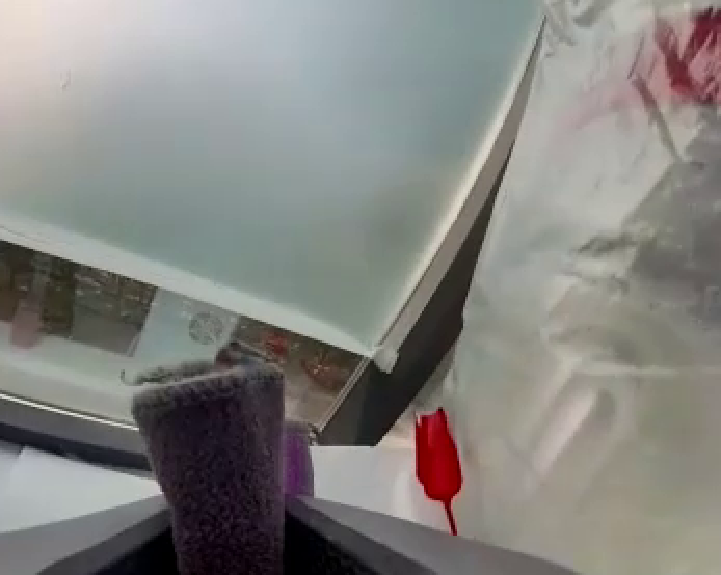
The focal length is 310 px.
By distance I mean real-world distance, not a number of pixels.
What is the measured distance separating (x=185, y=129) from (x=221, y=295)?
290 mm

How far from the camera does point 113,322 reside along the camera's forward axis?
55.4 cm

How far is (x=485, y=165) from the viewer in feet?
2.481

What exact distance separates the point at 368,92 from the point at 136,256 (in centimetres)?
51.2

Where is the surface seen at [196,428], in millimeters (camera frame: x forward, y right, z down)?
(56, -34, 30)

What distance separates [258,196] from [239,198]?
0.034 m

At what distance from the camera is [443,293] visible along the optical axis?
0.732m

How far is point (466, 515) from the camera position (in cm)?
13.6

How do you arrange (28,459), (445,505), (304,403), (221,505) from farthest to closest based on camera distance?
(304,403), (28,459), (445,505), (221,505)

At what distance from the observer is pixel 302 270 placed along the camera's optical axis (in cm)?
62.1

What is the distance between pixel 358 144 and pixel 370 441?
65.3cm

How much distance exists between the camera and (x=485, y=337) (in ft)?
0.542

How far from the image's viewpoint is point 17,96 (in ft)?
0.843

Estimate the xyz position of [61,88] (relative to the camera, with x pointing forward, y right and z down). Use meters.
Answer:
(0.296, -0.394, -0.327)

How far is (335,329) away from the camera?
70.6 cm

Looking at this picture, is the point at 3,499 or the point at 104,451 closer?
the point at 3,499

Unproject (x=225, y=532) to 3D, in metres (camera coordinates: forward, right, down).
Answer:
(0.053, -0.027, 0.055)

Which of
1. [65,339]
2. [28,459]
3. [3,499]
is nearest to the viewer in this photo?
[3,499]

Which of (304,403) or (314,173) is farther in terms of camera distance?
(304,403)

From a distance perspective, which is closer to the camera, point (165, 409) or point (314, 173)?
point (165, 409)

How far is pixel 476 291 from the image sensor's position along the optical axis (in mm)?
194

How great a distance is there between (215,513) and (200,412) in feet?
0.080

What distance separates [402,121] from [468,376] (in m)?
0.593
